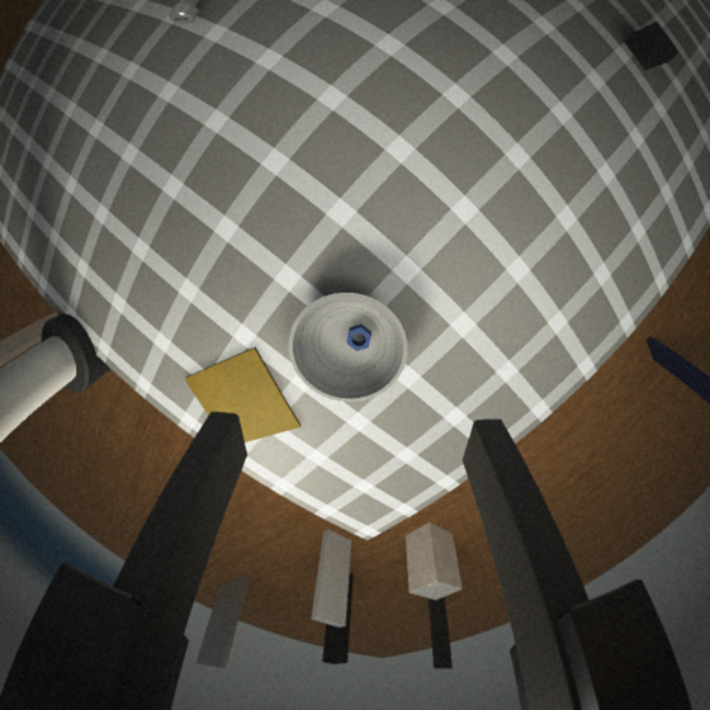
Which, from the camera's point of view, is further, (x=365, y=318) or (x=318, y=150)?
(x=365, y=318)

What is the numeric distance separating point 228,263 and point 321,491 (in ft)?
0.786

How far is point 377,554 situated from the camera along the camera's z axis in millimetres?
1912

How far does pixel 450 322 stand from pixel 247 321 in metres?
0.154

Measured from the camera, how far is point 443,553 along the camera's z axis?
61.34 inches

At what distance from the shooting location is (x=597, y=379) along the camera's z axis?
1256 mm

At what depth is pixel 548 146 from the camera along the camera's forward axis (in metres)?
0.164

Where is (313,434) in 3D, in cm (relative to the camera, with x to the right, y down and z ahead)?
(-3.7, 7.1, 27.8)

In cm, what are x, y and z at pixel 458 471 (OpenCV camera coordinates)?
(10.3, 11.6, 29.1)

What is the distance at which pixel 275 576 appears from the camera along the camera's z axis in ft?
7.172

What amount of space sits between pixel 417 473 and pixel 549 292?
206mm

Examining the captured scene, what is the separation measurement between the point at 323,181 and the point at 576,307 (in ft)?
0.715

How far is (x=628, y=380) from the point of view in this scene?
1.250m

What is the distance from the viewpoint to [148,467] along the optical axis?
1682mm

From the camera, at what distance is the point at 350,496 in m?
0.313

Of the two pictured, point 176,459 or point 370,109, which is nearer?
point 370,109
